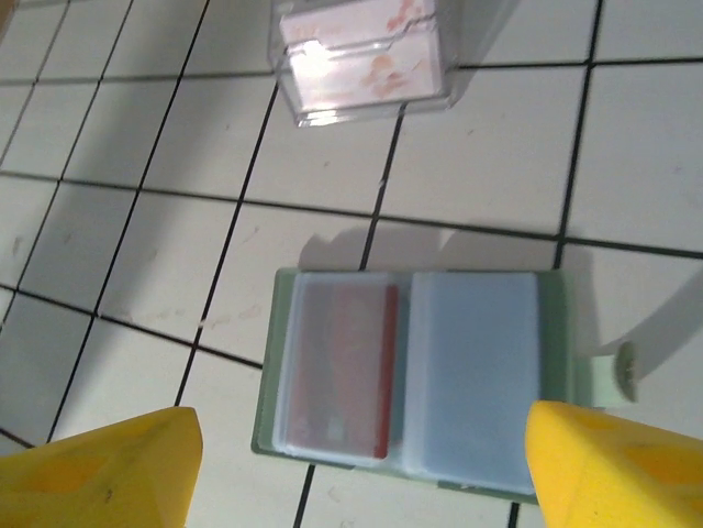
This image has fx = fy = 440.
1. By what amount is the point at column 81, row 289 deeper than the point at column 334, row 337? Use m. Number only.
0.097
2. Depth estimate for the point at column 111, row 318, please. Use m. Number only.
0.311
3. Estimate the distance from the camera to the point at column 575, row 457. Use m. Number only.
0.073
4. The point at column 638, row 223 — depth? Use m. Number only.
0.202
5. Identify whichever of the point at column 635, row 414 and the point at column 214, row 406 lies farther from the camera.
point at column 214, row 406
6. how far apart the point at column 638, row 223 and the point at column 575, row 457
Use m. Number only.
0.171
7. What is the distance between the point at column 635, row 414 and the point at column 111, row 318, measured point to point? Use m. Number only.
0.322
